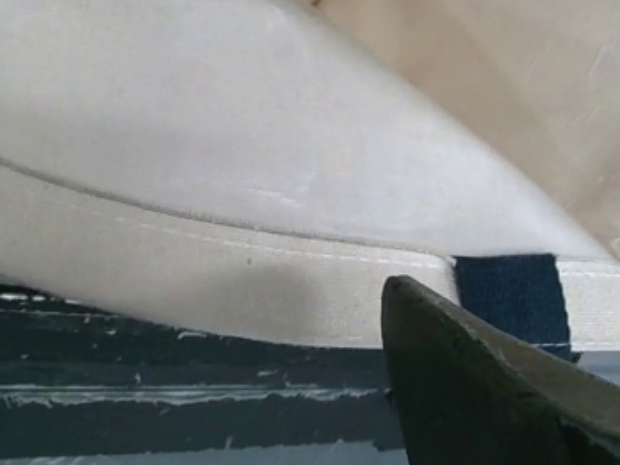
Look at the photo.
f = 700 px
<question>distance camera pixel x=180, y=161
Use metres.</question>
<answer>Estimated at 0.159 m.</answer>
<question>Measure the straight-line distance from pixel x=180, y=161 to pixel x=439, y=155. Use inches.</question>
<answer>About 3.3 in.</answer>
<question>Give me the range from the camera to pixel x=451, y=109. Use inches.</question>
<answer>Close to 11.9 in.</answer>
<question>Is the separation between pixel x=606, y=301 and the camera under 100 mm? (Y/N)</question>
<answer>N</answer>
